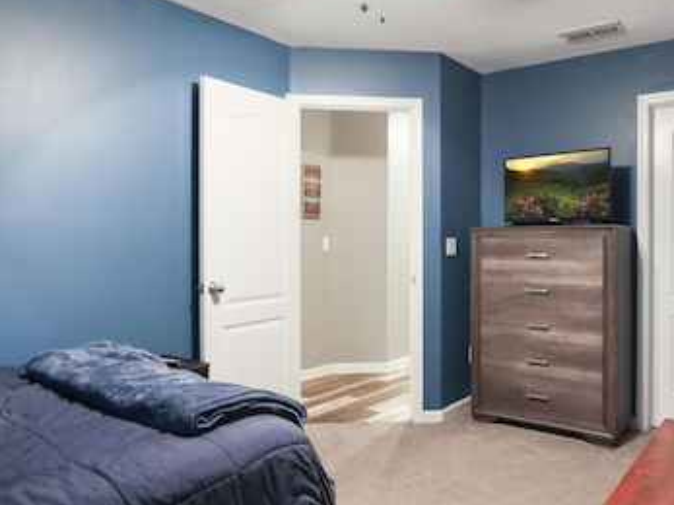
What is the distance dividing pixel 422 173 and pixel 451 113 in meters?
0.51

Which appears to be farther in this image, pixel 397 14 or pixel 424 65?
pixel 424 65

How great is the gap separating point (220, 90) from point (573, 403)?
2724 millimetres

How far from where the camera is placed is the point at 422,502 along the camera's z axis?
2.70m

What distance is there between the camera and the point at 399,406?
4288mm

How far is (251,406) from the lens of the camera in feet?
5.89

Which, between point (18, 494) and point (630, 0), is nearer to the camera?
point (18, 494)

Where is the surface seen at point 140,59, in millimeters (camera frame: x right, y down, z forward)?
(-986, -981, 3023)

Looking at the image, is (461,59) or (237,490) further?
(461,59)

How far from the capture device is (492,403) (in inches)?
149

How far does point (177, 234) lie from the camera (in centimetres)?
322

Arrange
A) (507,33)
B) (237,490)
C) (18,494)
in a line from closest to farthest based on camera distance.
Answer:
(18,494)
(237,490)
(507,33)

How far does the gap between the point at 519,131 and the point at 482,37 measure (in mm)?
874

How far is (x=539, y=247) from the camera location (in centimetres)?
357

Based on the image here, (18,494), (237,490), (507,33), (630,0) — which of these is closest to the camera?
(18,494)

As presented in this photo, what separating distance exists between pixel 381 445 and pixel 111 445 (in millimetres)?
2155

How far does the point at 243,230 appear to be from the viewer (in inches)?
132

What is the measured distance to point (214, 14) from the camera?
3.32 meters

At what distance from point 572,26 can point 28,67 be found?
288 cm

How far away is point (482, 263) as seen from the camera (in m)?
3.81

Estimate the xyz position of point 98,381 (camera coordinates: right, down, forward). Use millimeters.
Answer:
(-762, 413, 1952)

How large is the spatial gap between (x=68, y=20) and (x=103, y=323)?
142 centimetres

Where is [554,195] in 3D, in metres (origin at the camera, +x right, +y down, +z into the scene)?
(1.41, -0.37, 3.72)
